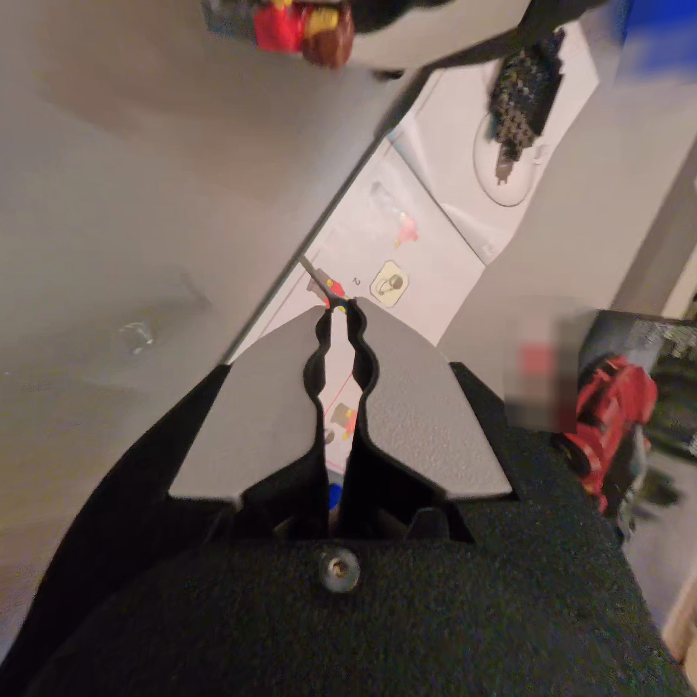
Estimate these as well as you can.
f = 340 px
pixel (410, 480) z-depth (cm): 6.7
further back: pixel (641, 370) or pixel (33, 99): pixel (641, 370)
camera range gap pixel (67, 294) over pixel (219, 672) (cm): 10.6
depth at pixel (314, 468) (cm): 7.2
range to pixel (377, 558) (cm): 5.2
range pixel (641, 370) to pixel (410, 480) (cm): 36.6
measured distance pixel (33, 99) to pixel (67, 294) (cm): 7.5
